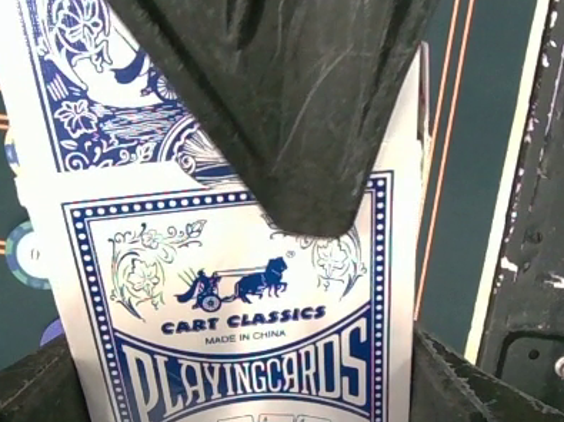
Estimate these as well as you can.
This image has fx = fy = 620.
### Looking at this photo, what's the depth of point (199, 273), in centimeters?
~10.6 cm

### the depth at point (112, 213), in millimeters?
~102 mm

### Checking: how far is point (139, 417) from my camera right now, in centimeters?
~11.8 cm

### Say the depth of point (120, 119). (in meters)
~0.096 m

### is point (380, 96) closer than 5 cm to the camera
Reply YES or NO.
NO

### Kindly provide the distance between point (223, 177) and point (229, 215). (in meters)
~0.007 m

